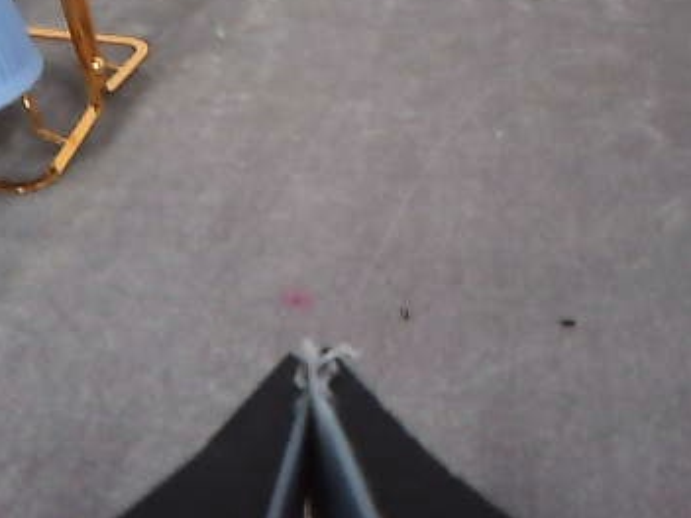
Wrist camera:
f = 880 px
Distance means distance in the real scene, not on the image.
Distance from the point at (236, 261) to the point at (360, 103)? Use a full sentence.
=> From the point at (360, 103) to the point at (236, 261) it is 11.4 centimetres.
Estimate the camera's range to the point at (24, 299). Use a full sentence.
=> The camera sees the point at (24, 299) at a depth of 30.2 centimetres.
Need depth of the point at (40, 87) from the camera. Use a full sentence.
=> The distance between the lens and the point at (40, 87) is 40.5 centimetres.
